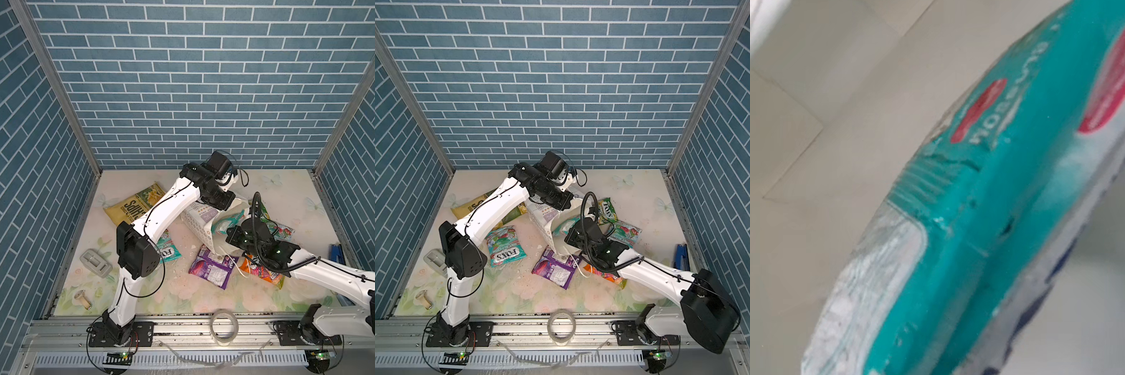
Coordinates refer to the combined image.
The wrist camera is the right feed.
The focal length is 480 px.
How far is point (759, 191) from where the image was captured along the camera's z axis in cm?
32.6

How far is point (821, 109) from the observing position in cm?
31.4

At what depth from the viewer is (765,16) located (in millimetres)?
74

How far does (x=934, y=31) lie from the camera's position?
0.280m

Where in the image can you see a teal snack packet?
(1020, 195)
